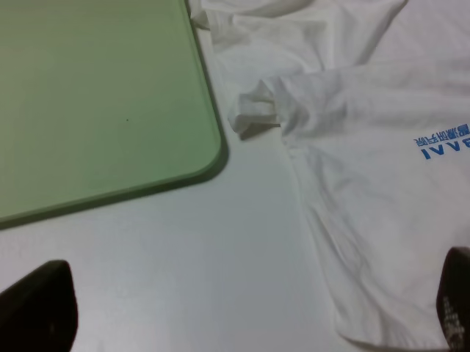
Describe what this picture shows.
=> A green tray and a crumpled white cloth with blue printing lie on a pale surface, with dark gripper tips at the lower corners.
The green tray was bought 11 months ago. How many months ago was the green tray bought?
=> The green tray was bought 11 months ago.
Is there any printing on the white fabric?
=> Yes, there is.
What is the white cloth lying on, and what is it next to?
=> The white cloth is lying on a pale table, next to a green tray.
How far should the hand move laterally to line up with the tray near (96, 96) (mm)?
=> left by 146mm
